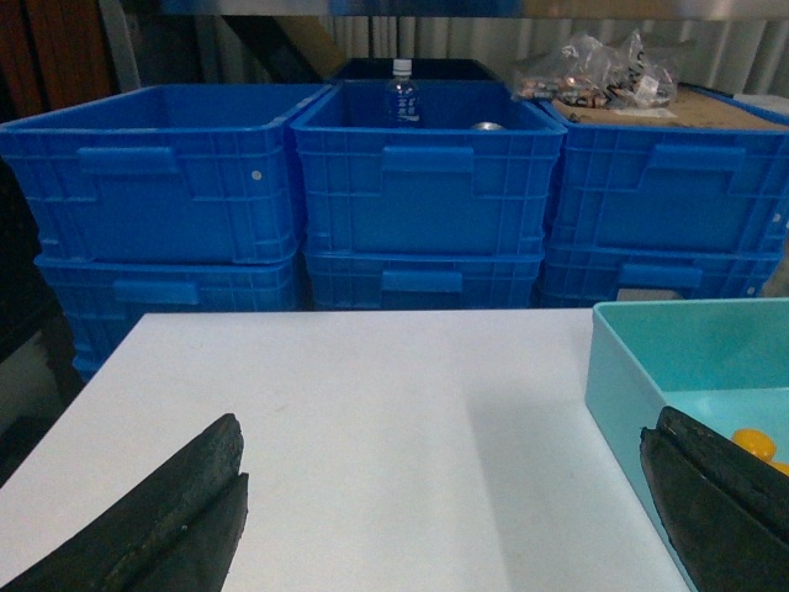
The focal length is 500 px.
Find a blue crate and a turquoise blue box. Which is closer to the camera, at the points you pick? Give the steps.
Blue crate: pixel (445, 188), depth ≈ 58.1 cm
Turquoise blue box: pixel (708, 358), depth ≈ 45.9 cm
Depths: 45.9 < 58.1
Closer to the camera: turquoise blue box
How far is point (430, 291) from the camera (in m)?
0.645
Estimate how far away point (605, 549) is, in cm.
33.7
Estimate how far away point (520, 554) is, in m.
0.334
